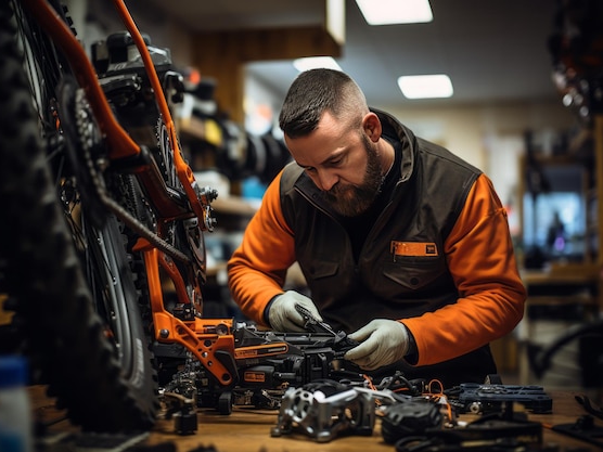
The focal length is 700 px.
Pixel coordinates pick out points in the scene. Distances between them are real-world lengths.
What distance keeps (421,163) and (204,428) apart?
3.04 feet

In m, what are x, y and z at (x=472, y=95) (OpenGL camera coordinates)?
(1.72, 1.31, -7.10)

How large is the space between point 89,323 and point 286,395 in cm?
30

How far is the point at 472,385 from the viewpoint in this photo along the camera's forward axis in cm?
119

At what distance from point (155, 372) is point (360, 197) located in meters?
0.79

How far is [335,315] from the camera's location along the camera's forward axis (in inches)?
69.2

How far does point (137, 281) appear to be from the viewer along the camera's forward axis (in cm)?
115

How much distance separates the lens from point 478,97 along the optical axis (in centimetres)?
718

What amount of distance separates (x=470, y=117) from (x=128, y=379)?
7.59m

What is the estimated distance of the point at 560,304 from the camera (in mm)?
5292

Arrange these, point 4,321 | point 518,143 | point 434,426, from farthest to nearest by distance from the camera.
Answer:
point 518,143, point 4,321, point 434,426

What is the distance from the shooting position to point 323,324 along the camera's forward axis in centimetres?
131

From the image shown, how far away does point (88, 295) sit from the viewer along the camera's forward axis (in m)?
0.77

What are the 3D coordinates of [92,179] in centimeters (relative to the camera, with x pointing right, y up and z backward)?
(-25, 6, -84)

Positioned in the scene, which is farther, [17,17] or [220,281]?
[220,281]

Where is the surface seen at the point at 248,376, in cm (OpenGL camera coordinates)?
(-8, -24, -112)

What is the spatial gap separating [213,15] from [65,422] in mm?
3940

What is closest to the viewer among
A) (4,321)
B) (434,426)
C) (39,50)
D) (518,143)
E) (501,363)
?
(434,426)

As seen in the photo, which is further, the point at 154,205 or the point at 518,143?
the point at 518,143

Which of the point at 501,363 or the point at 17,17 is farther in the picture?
the point at 501,363

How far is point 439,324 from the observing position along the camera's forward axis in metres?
1.39

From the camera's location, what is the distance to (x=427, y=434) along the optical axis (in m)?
0.87

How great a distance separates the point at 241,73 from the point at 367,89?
2.74 meters
